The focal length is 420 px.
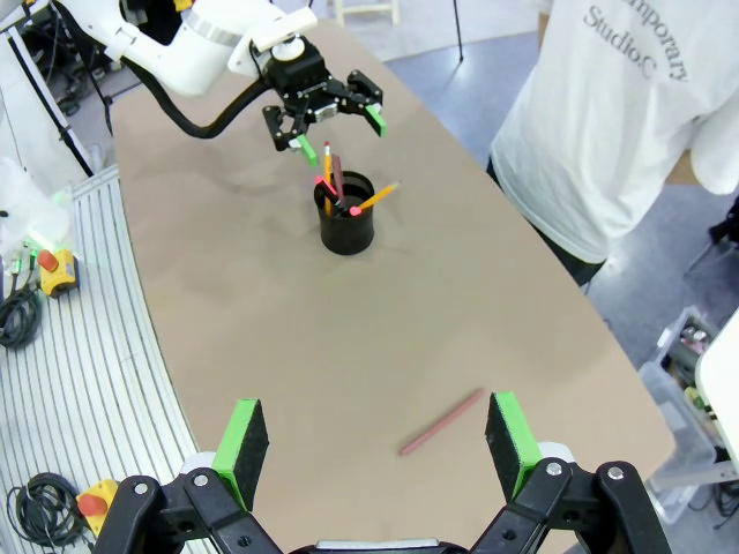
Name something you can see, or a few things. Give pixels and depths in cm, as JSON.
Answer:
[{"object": "loose pen", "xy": [442, 421], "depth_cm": 51.9}]

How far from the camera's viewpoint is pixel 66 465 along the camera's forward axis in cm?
59.5

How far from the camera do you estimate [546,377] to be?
0.544 m

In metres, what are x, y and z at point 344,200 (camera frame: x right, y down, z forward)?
(-0.034, -0.120, 0.562)

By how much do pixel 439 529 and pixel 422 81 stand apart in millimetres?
2347

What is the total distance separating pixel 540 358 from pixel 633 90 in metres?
0.425

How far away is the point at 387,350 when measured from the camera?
56.6 cm

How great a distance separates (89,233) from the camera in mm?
809

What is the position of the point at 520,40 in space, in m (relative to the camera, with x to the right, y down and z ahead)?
(1.077, -1.773, 2.503)

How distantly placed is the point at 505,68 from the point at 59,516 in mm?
2935

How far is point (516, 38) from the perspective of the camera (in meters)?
2.517

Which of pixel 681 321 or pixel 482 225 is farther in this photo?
pixel 681 321

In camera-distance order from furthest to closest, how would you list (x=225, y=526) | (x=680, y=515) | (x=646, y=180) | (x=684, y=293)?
(x=684, y=293)
(x=680, y=515)
(x=646, y=180)
(x=225, y=526)

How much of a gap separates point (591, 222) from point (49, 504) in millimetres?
1134

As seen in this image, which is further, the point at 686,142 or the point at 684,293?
the point at 684,293

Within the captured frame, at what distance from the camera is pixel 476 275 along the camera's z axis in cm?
61.3

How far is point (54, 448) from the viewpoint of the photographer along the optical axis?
0.607 m

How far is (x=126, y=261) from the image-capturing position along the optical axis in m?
0.777
